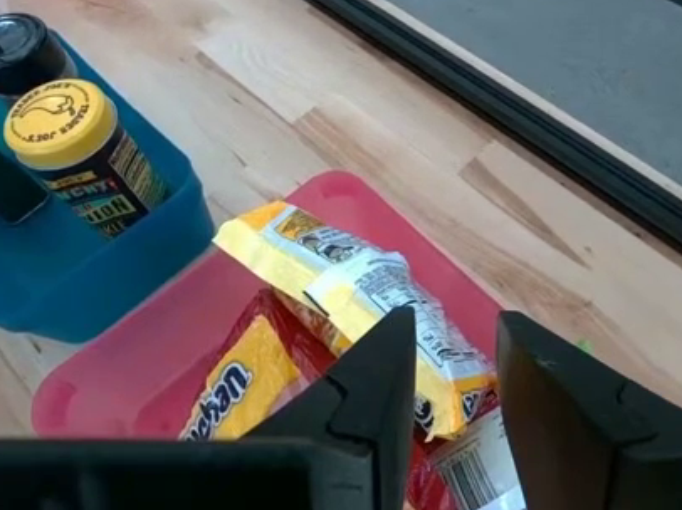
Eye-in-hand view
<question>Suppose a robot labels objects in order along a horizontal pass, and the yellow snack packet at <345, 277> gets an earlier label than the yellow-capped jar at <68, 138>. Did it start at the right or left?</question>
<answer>right</answer>
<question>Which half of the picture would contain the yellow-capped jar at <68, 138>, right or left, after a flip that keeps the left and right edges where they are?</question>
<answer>left</answer>
